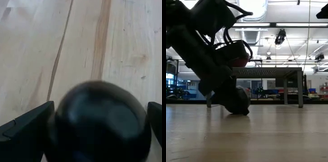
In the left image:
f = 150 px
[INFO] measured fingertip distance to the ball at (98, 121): 41 mm
